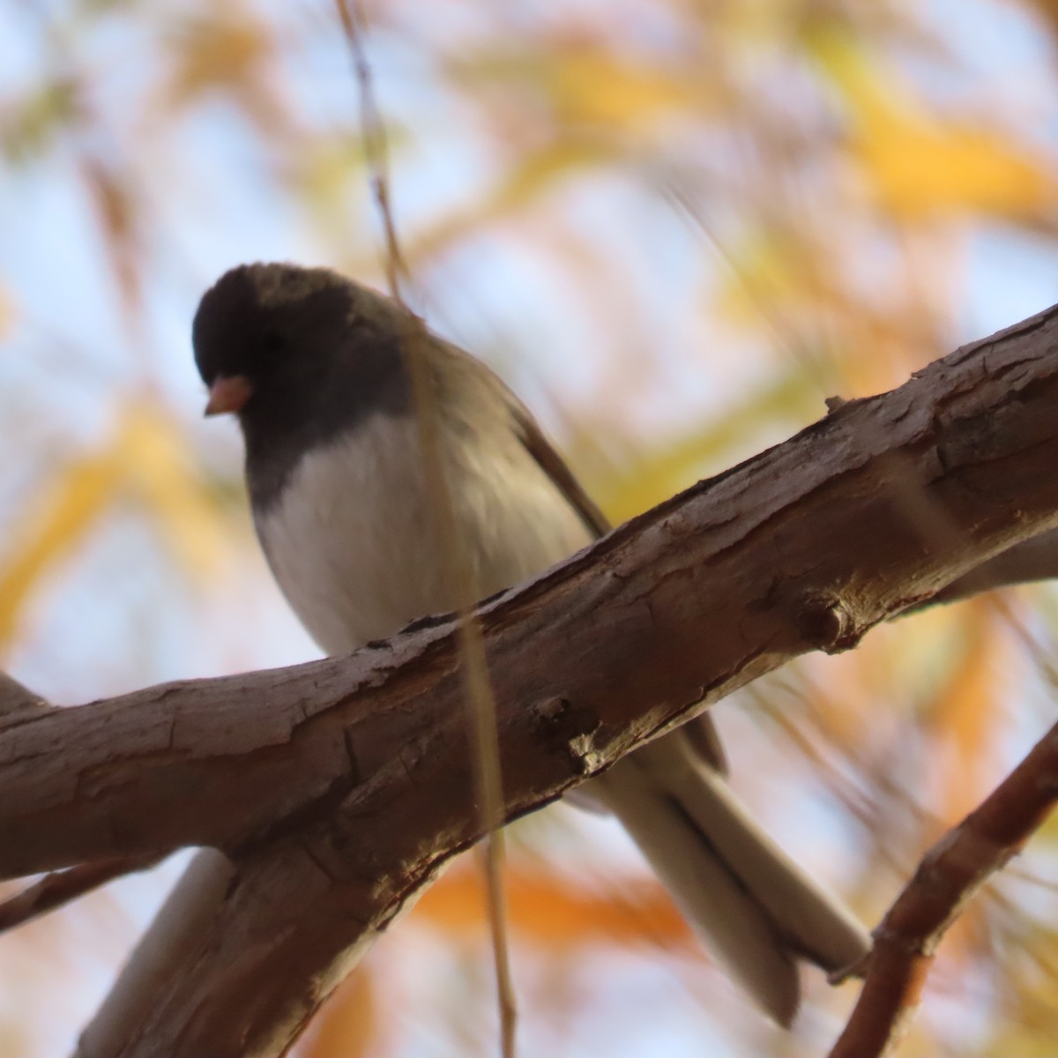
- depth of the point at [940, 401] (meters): 0.193
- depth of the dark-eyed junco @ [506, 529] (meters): 0.274
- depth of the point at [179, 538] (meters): 0.344
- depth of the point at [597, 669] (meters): 0.200
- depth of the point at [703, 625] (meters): 0.199
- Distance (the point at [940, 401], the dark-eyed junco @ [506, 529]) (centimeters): 9.5
